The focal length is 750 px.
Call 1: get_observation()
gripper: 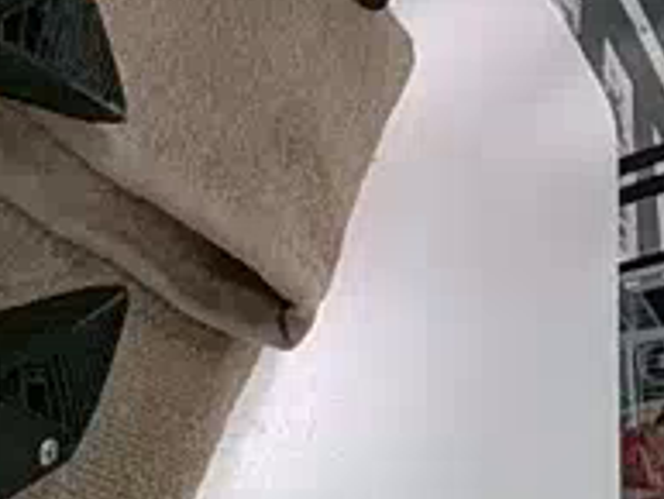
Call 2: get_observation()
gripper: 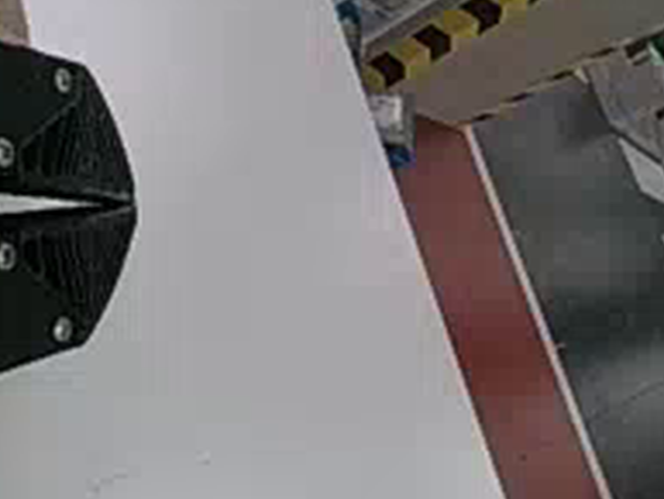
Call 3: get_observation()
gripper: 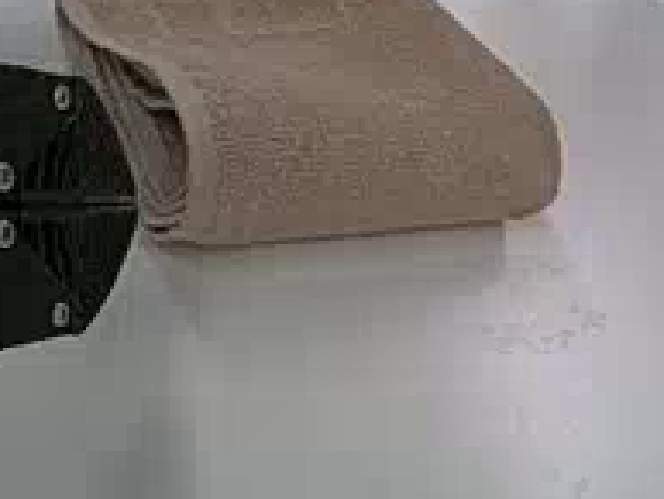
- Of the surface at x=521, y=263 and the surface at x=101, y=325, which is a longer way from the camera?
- the surface at x=521, y=263
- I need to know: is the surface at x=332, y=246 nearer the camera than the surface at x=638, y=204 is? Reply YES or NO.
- YES
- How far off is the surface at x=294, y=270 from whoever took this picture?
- 27.5 cm
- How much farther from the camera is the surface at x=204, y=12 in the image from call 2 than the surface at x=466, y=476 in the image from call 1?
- 14.8 cm
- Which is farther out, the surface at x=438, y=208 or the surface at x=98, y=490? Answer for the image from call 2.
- the surface at x=438, y=208
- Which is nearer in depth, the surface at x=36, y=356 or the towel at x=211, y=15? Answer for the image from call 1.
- the surface at x=36, y=356
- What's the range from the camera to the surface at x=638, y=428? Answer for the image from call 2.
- 362.2 cm
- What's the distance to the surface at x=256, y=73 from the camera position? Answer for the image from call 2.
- 50.1 cm
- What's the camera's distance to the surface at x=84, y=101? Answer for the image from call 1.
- 17.7 cm
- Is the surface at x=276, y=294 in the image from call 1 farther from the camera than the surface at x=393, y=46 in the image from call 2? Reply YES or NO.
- NO
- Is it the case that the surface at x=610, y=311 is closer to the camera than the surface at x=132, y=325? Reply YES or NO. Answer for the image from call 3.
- NO
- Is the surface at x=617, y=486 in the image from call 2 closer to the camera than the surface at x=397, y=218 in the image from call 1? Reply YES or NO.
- NO
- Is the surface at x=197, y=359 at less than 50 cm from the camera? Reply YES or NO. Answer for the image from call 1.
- YES
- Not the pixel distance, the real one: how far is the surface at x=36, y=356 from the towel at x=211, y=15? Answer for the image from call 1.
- 14.3 cm
